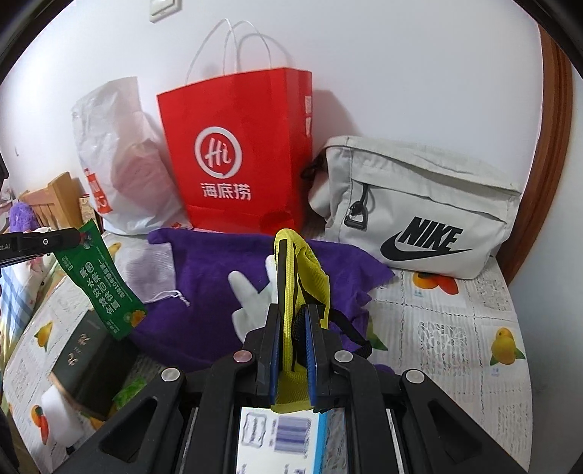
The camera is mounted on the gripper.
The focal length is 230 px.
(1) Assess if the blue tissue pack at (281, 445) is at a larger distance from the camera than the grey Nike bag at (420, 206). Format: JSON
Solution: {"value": false}
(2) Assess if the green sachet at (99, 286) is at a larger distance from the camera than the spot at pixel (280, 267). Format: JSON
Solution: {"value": true}
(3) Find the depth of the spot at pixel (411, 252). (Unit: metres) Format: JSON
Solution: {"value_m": 0.302}
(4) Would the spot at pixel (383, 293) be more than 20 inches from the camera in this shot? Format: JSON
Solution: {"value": false}
